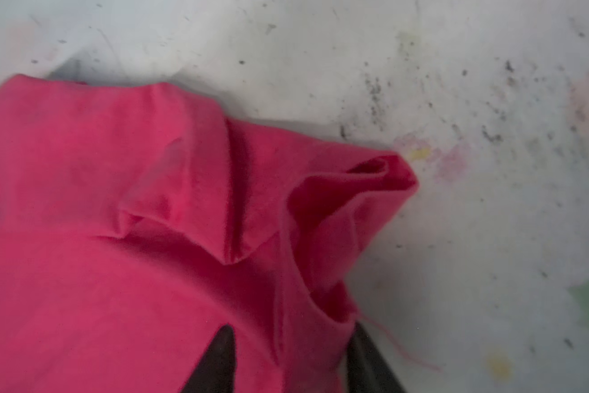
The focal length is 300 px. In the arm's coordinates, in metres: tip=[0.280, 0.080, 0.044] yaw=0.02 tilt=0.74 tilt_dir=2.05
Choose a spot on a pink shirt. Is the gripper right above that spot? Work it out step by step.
Pink shirt: at (81, 234)
Going straight down, the gripper lands at: (310, 311)
Error right in the image ≈ -0.104 m
Error up in the image ≈ 0.028 m
Image right, in the arm's axes = (cos(yaw), sin(yaw)) = (cos(0.02), sin(0.02)) = (1.000, 0.020)
Image up, in the arm's axes = (-sin(yaw), cos(yaw)) = (-0.020, 1.000)
Move = error right × image right + error up × image up = -0.104 × (1.000, 0.020) + 0.028 × (-0.020, 1.000) = (-0.105, 0.026) m
Target = tip + move = (0.280, 0.080) + (-0.105, 0.026) = (0.175, 0.106) m
Length of the move = √((-0.105)² + 0.026²) = 0.108 m
Lined up (within 0.02 m)? 0.108 ≥ 0.02, so no
